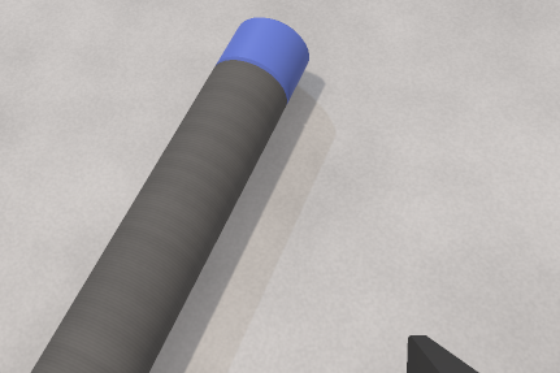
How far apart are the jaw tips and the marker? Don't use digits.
two centimetres
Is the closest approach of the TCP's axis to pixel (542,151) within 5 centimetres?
no
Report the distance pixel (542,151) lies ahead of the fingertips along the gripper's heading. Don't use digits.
three centimetres
